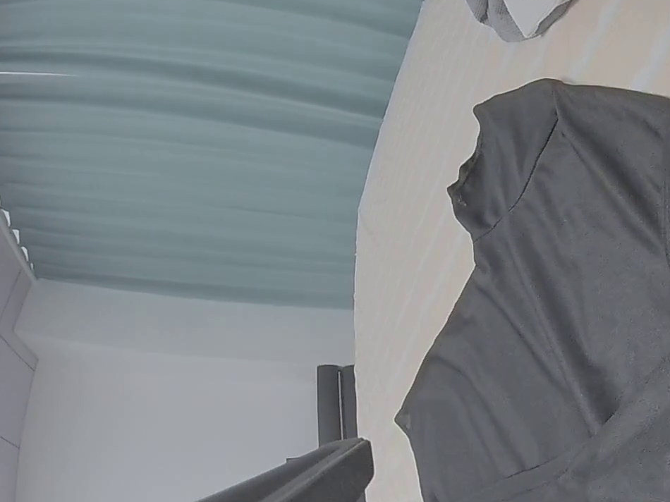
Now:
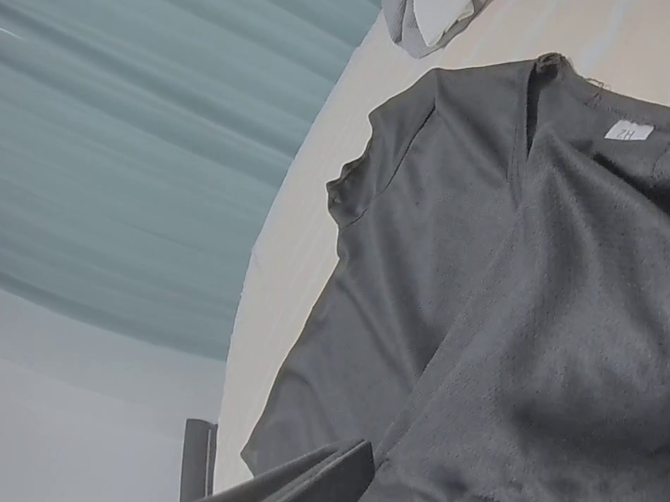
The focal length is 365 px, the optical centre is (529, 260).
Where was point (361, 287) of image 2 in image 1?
[509, 303]
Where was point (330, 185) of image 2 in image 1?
[451, 189]
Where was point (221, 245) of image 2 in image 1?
[325, 208]
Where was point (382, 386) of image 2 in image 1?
[549, 401]
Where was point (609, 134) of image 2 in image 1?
out of view
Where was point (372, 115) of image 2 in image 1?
[477, 110]
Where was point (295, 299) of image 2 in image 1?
[427, 283]
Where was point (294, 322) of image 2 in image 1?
[430, 307]
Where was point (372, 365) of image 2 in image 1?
[534, 380]
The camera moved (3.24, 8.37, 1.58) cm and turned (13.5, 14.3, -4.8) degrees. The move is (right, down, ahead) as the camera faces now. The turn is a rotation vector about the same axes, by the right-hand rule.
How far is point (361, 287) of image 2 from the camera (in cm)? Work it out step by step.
Match in image 1: (509, 303)
Lens distortion: too large to triangulate
Estimated depth ≈ 27.2 cm
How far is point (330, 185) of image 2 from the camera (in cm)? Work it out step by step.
Match in image 1: (451, 189)
Lens distortion: too large to triangulate
Estimated depth ≈ 36.7 cm
